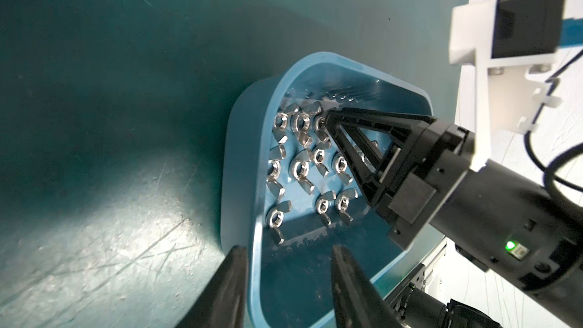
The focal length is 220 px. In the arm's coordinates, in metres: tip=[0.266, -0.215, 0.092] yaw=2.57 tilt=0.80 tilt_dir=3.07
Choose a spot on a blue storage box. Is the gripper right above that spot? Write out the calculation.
Blue storage box: at (290, 301)
Spot straight below the gripper: (227, 211)
Error right in the image ≈ 0.030 m
Error up in the image ≈ -0.059 m
Image right, in the arm's axes = (cos(yaw), sin(yaw)) = (cos(2.57), sin(2.57)) = (-0.841, 0.541)
Image up, in the arm's axes = (-sin(yaw), cos(yaw)) = (-0.541, -0.841)
Move = error right × image right + error up × image up = 0.030 × (-0.841, 0.541) + (-0.059) × (-0.541, -0.841) = (0.007, 0.066) m
Target = tip + move = (0.266, -0.215) + (0.007, 0.066) = (0.273, -0.149) m
Length of the move = √(0.007² + 0.066²) = 0.066 m
Lined up (within 0.02 m)? 0.066 ≥ 0.02, so no
